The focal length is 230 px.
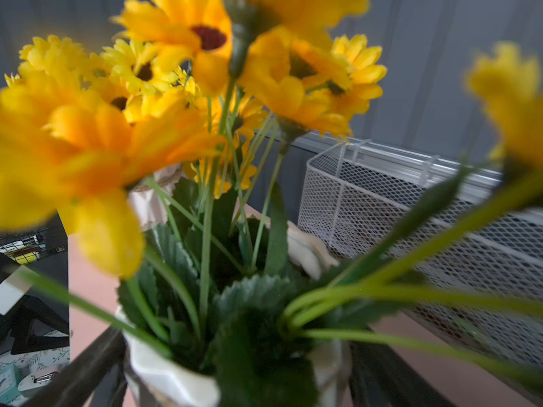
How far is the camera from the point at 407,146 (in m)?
0.337

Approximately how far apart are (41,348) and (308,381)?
0.380m

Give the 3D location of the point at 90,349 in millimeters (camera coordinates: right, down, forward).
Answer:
(-48, 36, 55)

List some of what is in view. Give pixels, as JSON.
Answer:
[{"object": "white mesh basket", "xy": [378, 220]}]

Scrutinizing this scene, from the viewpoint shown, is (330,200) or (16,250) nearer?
(330,200)

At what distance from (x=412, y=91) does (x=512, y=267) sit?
21.3cm

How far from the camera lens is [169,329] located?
0.061m

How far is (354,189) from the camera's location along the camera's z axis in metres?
0.261

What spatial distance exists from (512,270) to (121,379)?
26.9 cm

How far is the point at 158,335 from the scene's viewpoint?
0.198 feet

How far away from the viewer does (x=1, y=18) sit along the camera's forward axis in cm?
31.2

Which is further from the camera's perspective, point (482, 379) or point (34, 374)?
point (34, 374)

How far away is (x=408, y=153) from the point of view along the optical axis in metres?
0.321

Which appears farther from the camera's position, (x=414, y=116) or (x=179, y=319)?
(x=414, y=116)

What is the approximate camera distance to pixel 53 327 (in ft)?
0.845

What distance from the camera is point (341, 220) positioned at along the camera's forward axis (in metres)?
0.294

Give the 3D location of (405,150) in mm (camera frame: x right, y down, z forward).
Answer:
(172, -65, 324)

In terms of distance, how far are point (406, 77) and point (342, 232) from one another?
0.204 metres
